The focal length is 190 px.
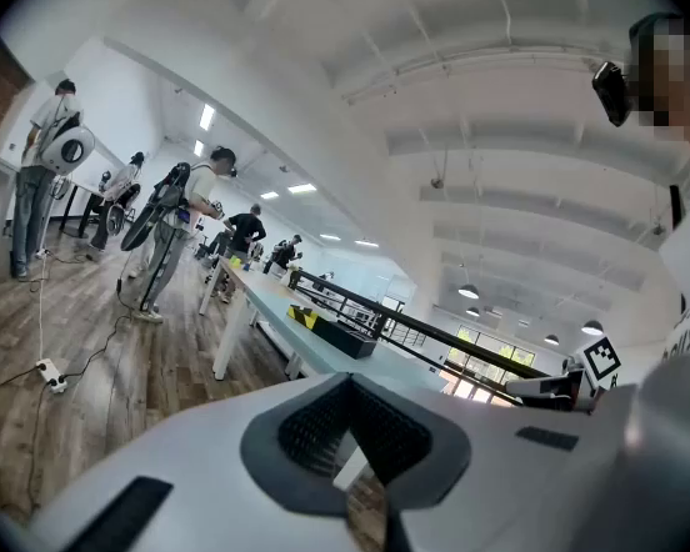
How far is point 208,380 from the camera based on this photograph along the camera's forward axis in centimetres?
106.6

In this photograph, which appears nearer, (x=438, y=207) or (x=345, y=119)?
(x=345, y=119)

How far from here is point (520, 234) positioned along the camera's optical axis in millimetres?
3145

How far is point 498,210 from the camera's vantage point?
3.050 meters

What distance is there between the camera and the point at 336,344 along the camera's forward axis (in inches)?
30.33

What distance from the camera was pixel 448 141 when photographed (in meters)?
2.299

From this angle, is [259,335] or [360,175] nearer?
[259,335]

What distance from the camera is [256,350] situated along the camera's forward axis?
1870mm

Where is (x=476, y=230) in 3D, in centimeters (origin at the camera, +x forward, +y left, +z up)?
(396.2, -318.2, 113.5)

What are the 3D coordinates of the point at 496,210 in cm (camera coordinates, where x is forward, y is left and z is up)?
(306.8, -302.5, 134.9)

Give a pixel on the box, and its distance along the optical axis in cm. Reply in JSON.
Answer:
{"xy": [333, 329], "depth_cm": 80.0}

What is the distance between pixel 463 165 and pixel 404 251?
7.373 feet

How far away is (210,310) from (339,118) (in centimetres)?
318.2

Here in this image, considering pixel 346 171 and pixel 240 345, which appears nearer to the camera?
pixel 240 345

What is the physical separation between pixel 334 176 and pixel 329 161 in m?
0.221

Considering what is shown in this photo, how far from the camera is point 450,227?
4.501 meters

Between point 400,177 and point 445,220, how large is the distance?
5.771 ft

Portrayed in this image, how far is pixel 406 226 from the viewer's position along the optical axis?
4.105m
